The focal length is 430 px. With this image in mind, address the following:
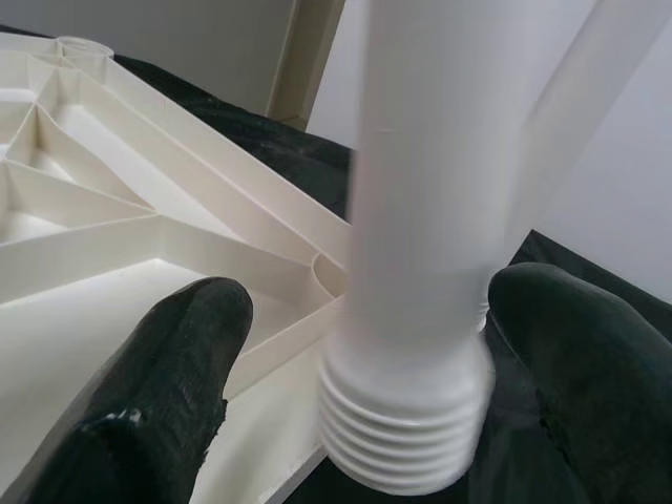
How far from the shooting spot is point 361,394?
100mm

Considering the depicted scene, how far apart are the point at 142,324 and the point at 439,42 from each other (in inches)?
2.78

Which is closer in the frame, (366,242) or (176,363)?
(176,363)

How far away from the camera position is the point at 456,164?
79 millimetres

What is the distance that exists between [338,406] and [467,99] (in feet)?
0.25

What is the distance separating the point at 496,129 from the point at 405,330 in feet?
0.15

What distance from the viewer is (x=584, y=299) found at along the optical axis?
0.07 metres

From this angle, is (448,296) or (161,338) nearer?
(161,338)

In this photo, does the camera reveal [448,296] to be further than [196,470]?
Yes

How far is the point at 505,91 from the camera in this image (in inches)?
3.02

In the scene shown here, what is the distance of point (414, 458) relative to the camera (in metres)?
0.10

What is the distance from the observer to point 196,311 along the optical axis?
7.6 centimetres

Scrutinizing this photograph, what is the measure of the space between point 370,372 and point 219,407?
0.04 metres

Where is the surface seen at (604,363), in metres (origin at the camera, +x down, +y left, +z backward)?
(0.019, -0.042, -0.066)

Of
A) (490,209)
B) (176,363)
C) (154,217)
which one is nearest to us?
(176,363)

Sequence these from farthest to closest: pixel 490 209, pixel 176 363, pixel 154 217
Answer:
pixel 154 217 > pixel 490 209 > pixel 176 363

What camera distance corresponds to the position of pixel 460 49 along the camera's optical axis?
0.232ft

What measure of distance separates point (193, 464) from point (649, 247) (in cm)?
54.7

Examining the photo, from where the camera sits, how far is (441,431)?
0.10 meters

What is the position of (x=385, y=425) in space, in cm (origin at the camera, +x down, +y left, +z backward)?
(4.3, -1.1, -9.9)

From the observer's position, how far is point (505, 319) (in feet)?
0.29

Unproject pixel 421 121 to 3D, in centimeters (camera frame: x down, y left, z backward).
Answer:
(-2.2, -1.5, -7.6)
